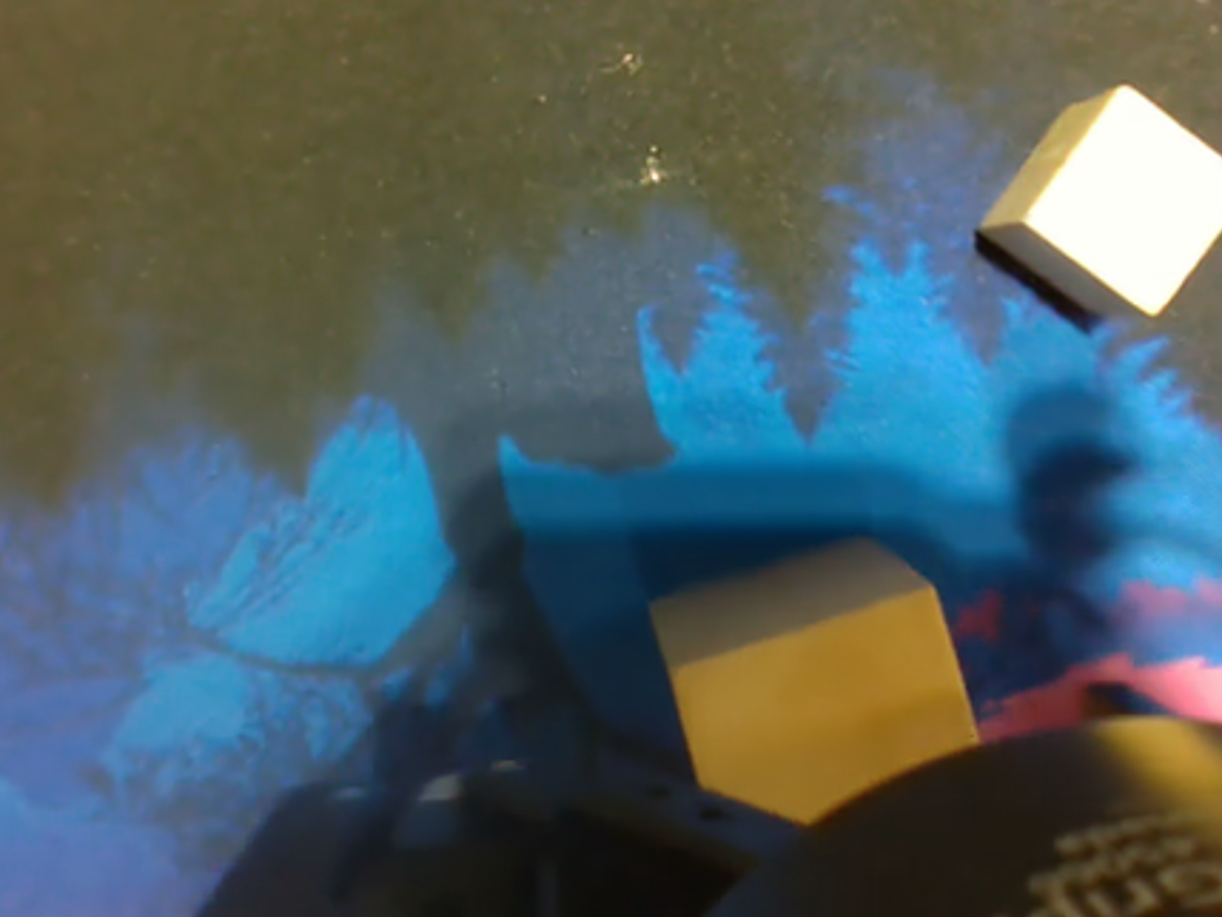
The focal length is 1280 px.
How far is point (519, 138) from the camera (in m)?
0.261
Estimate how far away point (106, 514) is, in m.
0.263
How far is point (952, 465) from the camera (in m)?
0.266
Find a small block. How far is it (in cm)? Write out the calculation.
Pixel: (1115, 209)
Opposite edges: (1056, 286), (1177, 125)
Span in the image = sqrt((1177 - 1056)^2 + (286 - 125)^2) = 201 px
Actual span ≈ 3.6 cm
Distance from the camera = focal length * actual span / span in the image = 1280 * 3.6 / 201 = 22.9 cm
